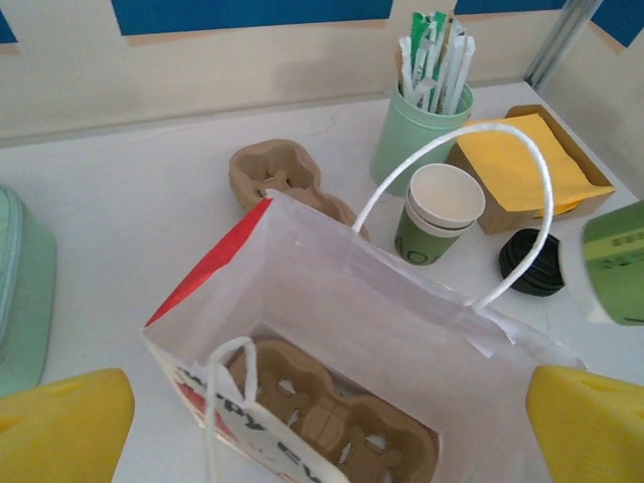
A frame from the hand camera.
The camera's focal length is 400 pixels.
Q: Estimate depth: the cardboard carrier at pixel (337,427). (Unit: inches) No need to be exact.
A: 15 in.
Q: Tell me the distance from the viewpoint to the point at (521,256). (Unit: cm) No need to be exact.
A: 52 cm.
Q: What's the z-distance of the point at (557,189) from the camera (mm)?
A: 601 mm.
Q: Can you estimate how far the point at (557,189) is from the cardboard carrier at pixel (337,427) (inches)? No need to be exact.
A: 19 in.
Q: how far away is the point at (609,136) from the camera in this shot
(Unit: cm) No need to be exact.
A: 77 cm.
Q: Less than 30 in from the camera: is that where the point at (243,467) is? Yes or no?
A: Yes.
